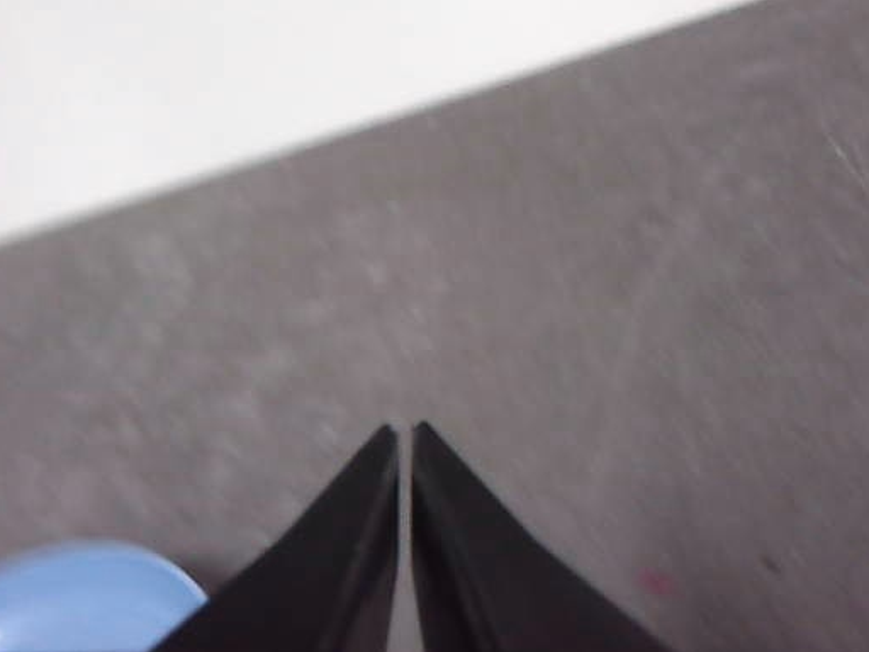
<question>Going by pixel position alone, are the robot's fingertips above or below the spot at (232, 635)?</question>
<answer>In the picture, the robot's fingertips are above the spot at (232, 635).</answer>
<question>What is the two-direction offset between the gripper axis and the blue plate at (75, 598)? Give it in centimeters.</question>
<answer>The alignment correction needed for the blue plate at (75, 598) in the end effector's frame is 13.4cm left and 17.0cm down.</answer>
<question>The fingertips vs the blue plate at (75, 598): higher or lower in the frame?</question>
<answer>The fingertips are higher in the frame.</answer>
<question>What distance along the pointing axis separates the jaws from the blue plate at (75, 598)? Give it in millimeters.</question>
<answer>Along where the gripper points, the separation between its tips and the blue plate at (75, 598) is 142mm.</answer>
